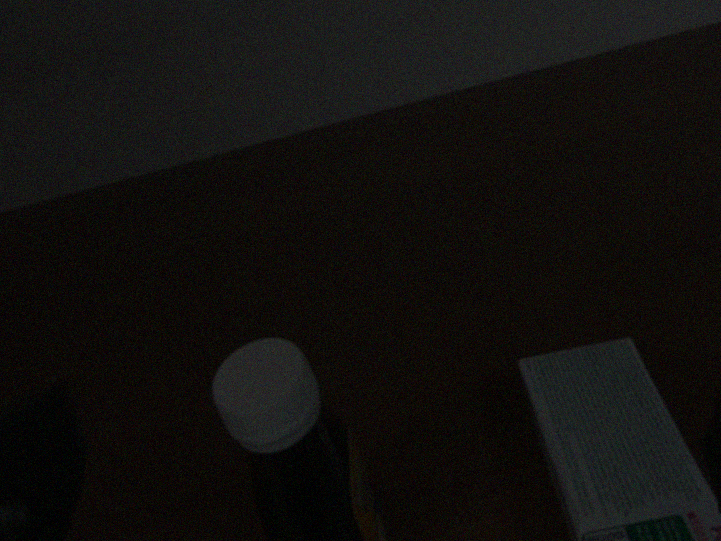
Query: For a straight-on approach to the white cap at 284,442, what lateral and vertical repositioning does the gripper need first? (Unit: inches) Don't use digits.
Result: left one inch / down three inches
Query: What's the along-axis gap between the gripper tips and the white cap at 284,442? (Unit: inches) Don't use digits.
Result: two inches
